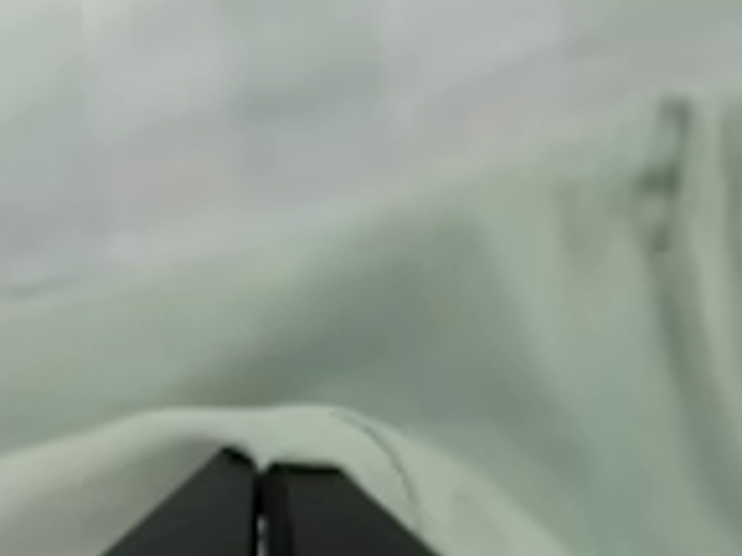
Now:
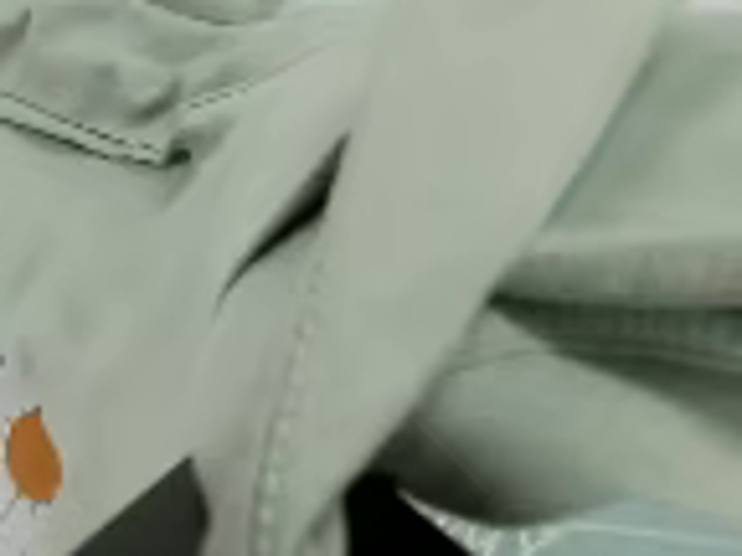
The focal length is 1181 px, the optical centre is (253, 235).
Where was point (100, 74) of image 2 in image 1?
out of view
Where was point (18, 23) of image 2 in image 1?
out of view
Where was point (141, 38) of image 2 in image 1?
out of view
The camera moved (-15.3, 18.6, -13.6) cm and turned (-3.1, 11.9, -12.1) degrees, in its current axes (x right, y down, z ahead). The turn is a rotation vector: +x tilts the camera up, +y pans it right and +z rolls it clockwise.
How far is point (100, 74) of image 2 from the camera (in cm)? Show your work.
Match in image 1: out of view, so can't triangulate
Depth ≈ 41.5 cm
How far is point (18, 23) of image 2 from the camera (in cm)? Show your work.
Match in image 1: out of view, so can't triangulate
Depth ≈ 42.4 cm
